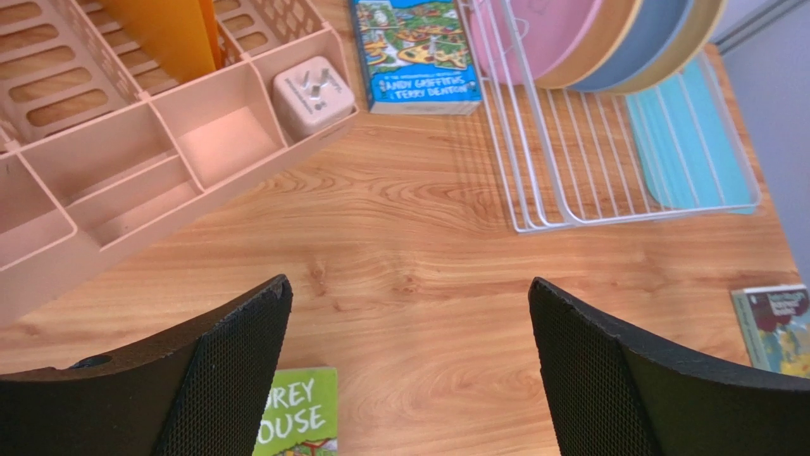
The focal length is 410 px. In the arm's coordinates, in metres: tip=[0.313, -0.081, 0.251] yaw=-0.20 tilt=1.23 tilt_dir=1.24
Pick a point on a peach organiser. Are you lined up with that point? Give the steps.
Peach organiser: at (93, 211)
Spot straight below the gripper: (314, 337)
Gap right in the picture ≈ -0.171 m
Gap up in the picture ≈ 0.078 m
Picture right, in the arm's axes = (cos(yaw), sin(yaw)) = (cos(-0.20), sin(-0.20)) = (0.980, -0.199)
Picture up, in the arm's axes = (-sin(yaw), cos(yaw)) = (0.199, 0.980)
Move = gap right × picture right + gap up × picture up = -0.171 × (0.980, -0.199) + 0.078 × (0.199, 0.980) = (-0.152, 0.110) m
New position = tip + move = (0.313, -0.081) + (-0.152, 0.110) = (0.161, 0.029) m
Distance to move = √((-0.152)² + 0.110²) = 0.188 m
Lined up (within 0.02 m)? 0.188 ≥ 0.02, so no
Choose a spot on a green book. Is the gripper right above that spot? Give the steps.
Green book: at (299, 418)
Spot straight below the gripper: (314, 337)
Gap right in the picture ≈ -0.009 m
Gap up in the picture ≈ -0.065 m
Picture right, in the arm's axes = (cos(yaw), sin(yaw)) = (cos(-0.20), sin(-0.20)) = (0.980, -0.199)
Picture up, in the arm's axes = (-sin(yaw), cos(yaw)) = (0.199, 0.980)
Move = gap right × picture right + gap up × picture up = -0.009 × (0.980, -0.199) + (-0.065) × (0.199, 0.980) = (-0.022, -0.062) m
New position = tip + move = (0.313, -0.081) + (-0.022, -0.062) = (0.291, -0.143) m
Distance to move = √((-0.022)² + (-0.062)²) = 0.066 m
Lined up (within 0.02 m)? 0.066 ≥ 0.02, so no
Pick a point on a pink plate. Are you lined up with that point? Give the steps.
Pink plate: at (552, 21)
Spot straight below the gripper: (314, 337)
Gap right in the picture ≈ 0.209 m
Gap up in the picture ≈ 0.331 m
Picture right, in the arm's axes = (cos(yaw), sin(yaw)) = (cos(-0.20), sin(-0.20)) = (0.980, -0.199)
Picture up, in the arm's axes = (-sin(yaw), cos(yaw)) = (0.199, 0.980)
Move = gap right × picture right + gap up × picture up = 0.209 × (0.980, -0.199) + 0.331 × (0.199, 0.980) = (0.271, 0.283) m
New position = tip + move = (0.313, -0.081) + (0.271, 0.283) = (0.584, 0.202) m
Distance to move = √(0.271² + 0.283²) = 0.392 m
Lined up (within 0.02 m)? 0.392 ≥ 0.02, so no
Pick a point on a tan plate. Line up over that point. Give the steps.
Tan plate: at (614, 19)
Spot straight below the gripper: (314, 337)
Gap right in the picture ≈ 0.246 m
Gap up in the picture ≈ 0.303 m
Picture right, in the arm's axes = (cos(yaw), sin(yaw)) = (cos(-0.20), sin(-0.20)) = (0.980, -0.199)
Picture up, in the arm's axes = (-sin(yaw), cos(yaw)) = (0.199, 0.980)
Move = gap right × picture right + gap up × picture up = 0.246 × (0.980, -0.199) + 0.303 × (0.199, 0.980) = (0.301, 0.248) m
New position = tip + move = (0.313, -0.081) + (0.301, 0.248) = (0.614, 0.167) m
Distance to move = √(0.301² + 0.248²) = 0.390 m
Lined up before the move (within 0.02 m)? 0.390 ≥ 0.02, so no
